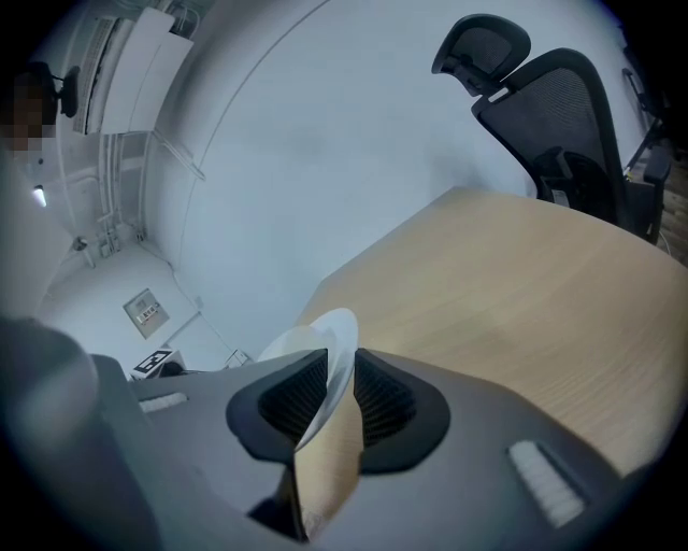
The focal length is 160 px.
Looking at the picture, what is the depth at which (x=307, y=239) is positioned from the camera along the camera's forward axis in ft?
3.321

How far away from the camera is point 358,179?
0.784 metres

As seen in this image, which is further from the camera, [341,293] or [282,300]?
[282,300]

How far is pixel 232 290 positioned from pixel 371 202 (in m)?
1.523

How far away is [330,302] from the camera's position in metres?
0.688

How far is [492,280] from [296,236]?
3.328 ft

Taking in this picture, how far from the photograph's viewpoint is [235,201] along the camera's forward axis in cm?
101.3

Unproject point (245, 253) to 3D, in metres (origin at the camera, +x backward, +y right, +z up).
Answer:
(-1.200, -0.797, 0.158)

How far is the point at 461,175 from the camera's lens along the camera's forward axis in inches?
25.17

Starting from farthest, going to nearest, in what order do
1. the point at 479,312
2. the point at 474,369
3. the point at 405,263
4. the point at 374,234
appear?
the point at 374,234 > the point at 405,263 > the point at 479,312 > the point at 474,369

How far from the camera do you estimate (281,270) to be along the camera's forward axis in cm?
118.1

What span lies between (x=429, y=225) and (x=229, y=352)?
279.0 centimetres

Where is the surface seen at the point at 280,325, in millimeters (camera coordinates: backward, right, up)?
(-1497, -626, -517)

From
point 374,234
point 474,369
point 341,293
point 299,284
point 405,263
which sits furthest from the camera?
point 299,284

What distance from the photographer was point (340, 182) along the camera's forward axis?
81.3 centimetres

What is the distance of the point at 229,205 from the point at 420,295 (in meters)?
1.378

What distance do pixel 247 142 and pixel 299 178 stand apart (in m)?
0.482

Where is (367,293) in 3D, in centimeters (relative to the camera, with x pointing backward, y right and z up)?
(-52.3, 7.6, -6.6)

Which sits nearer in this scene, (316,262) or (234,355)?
(316,262)

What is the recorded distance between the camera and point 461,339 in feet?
0.625

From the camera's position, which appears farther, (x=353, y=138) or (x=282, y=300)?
(x=282, y=300)

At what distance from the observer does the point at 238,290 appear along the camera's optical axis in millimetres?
1432

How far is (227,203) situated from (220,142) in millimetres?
477
